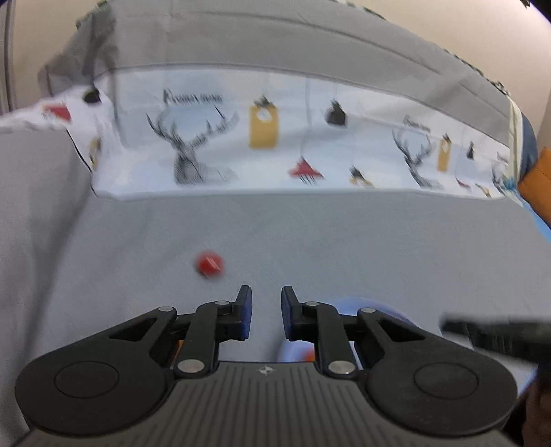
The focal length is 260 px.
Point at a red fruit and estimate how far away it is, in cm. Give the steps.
Pixel: (209, 263)
Edges: (196, 264), (223, 264)
Size in the image = 223 - 196 = 27 px
True size ≈ 3.4 cm
Distance = focal length × true size / size in the image = 260 × 3.4 / 27 = 32.7 cm
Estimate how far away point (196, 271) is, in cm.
31.8
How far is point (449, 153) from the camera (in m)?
0.68
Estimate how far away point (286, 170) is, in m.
0.54
